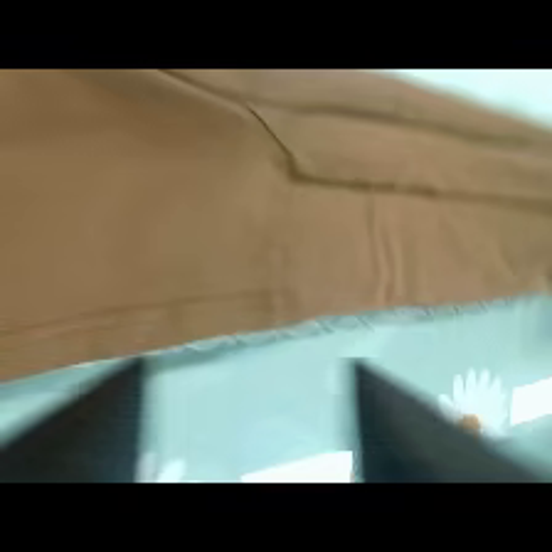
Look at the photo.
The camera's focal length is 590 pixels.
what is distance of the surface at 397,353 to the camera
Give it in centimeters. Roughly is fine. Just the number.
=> 43
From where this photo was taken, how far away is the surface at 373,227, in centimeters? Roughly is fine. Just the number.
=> 40
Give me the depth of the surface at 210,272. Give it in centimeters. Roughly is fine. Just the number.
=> 33
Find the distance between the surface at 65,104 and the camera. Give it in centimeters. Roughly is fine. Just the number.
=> 27
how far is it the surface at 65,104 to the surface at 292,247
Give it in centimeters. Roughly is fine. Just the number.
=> 15
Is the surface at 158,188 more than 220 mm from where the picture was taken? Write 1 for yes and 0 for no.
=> 1
